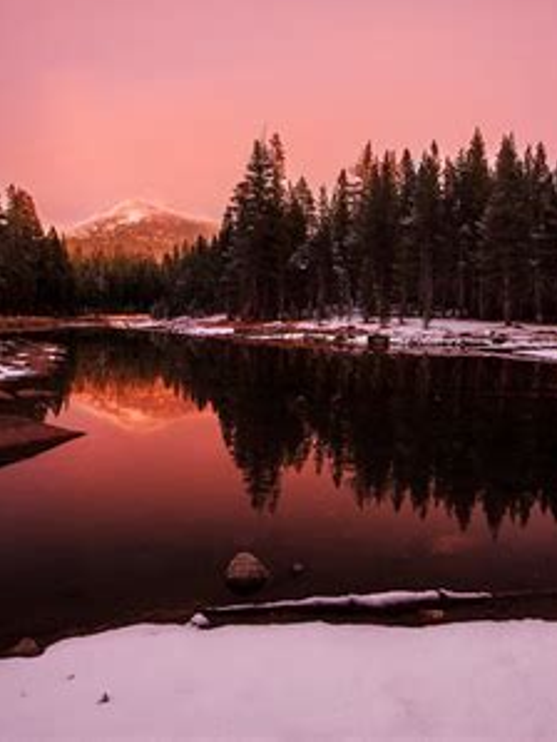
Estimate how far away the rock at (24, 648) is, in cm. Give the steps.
Edges: (6, 651), (42, 649)
Real size ≈ 35.1 cm
Size in pixels = √((42 - 6)² + (651 - 649)²) = 36 px
Focal length ≈ 610 px
Distance = focal length · real size / size in pixels = 610 · 35.1 / 36 = 594.8 cm
